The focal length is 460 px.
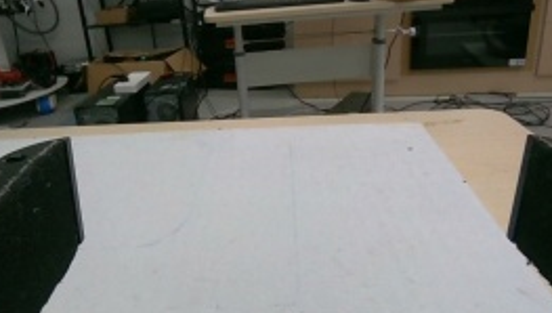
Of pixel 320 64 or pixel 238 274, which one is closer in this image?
pixel 238 274

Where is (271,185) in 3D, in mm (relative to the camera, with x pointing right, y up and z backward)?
(-4, -22, -356)

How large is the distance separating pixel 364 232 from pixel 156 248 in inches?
5.16

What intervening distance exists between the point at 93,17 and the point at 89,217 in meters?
3.335

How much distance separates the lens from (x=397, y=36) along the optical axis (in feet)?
8.209

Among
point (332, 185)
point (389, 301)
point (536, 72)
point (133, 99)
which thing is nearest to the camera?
point (389, 301)

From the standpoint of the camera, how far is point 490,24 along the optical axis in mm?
2505

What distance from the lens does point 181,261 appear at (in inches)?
10.75

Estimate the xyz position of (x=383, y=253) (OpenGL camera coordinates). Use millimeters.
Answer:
(62, -56, -273)

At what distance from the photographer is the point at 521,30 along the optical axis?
98.47 inches

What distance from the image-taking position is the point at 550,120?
2.248m

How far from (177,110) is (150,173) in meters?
1.427

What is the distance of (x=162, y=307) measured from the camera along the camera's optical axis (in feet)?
0.780

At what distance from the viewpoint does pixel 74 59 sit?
330.8 centimetres

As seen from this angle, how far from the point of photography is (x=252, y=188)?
35.5 cm

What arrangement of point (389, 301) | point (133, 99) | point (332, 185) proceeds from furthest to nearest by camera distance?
point (133, 99) > point (332, 185) > point (389, 301)

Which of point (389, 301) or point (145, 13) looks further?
point (145, 13)

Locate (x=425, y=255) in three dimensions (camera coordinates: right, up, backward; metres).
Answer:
(0.085, -0.056, -0.270)

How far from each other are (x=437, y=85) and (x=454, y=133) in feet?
7.671

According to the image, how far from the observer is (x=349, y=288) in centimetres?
24.7

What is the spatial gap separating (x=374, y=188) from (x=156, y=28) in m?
3.163

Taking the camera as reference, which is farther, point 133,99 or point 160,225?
point 133,99

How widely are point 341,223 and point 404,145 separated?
0.465ft
